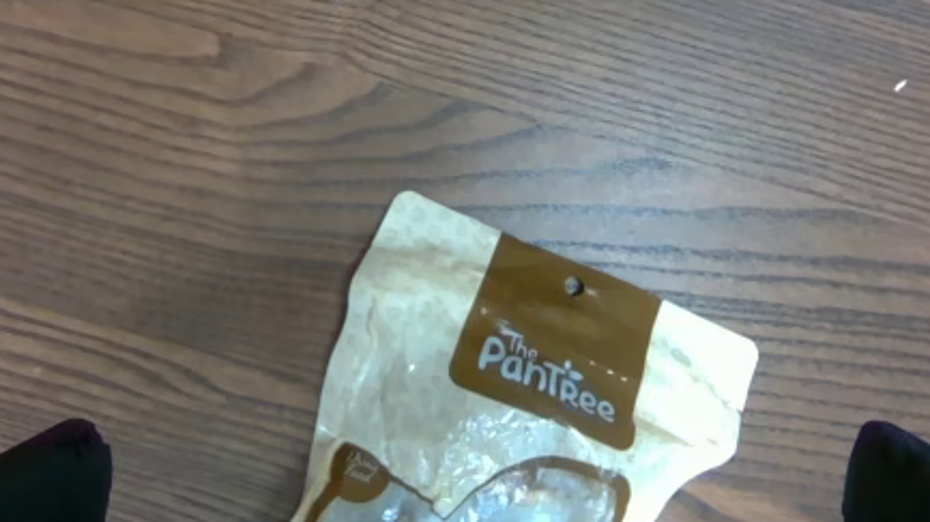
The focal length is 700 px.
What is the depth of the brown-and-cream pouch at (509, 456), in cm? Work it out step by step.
Actual size ≈ 13.5 cm
Opposite edges: (323, 393), (661, 508)
Size in the image = sqrt((661 - 323)^2 + (508 - 393)^2) = 357 px
Distance from the camera = focal length * actual size / size in the image = 700 * 13.5 / 357 = 26.5 cm
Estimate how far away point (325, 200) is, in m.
0.28
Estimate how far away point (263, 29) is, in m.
0.28
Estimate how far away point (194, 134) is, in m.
0.28
